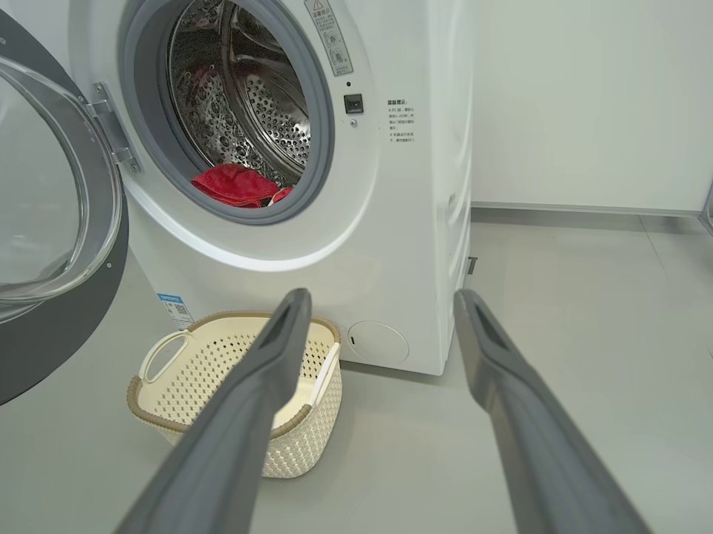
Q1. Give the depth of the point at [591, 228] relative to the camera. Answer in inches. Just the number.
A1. 39.9

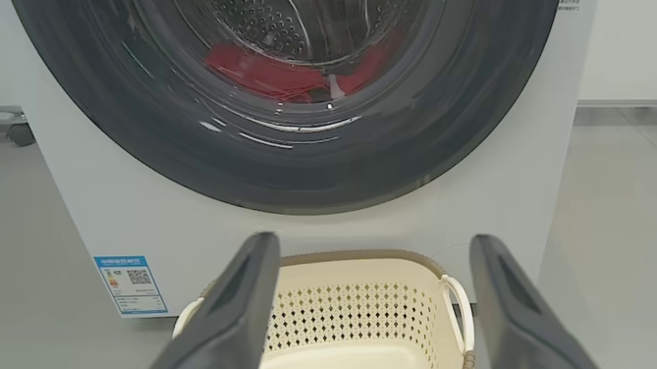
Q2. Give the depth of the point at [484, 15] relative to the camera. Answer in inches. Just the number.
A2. 16.7

